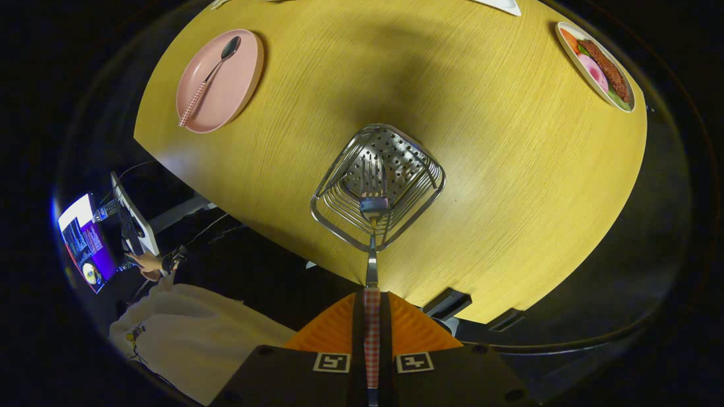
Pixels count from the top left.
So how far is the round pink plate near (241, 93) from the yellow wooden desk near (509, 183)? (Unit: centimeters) 38.3
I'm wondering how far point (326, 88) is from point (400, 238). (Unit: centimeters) 23.9
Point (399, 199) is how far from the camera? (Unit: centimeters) 24.8
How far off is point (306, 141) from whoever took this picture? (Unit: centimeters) 25.5
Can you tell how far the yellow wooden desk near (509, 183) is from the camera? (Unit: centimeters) 22.1
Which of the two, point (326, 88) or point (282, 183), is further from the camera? point (282, 183)
